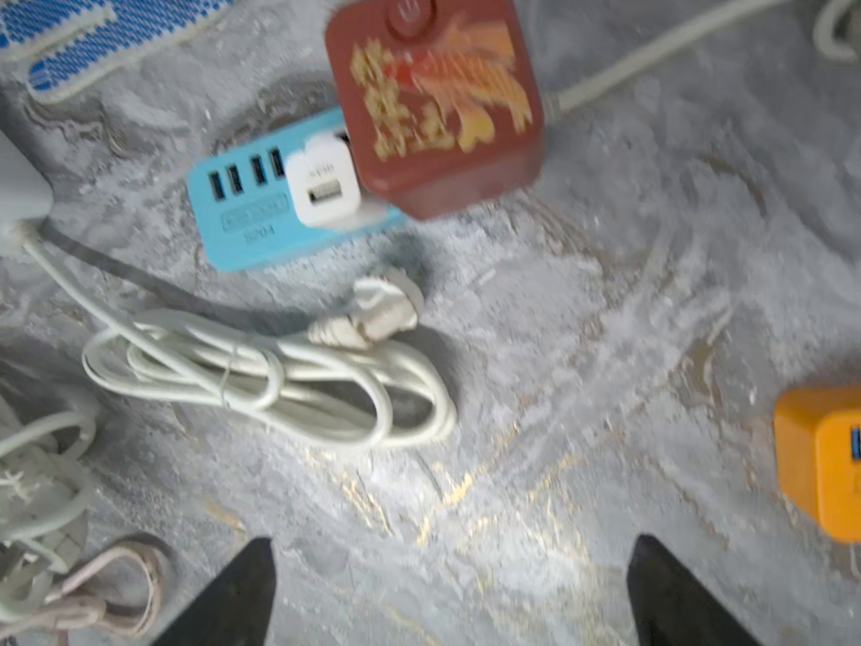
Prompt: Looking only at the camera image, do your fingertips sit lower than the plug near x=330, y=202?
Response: yes

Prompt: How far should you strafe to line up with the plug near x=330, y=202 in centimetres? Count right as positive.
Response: -4.7

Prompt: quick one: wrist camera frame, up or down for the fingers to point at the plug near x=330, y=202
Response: up

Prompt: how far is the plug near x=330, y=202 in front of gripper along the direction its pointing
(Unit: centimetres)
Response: 10.1

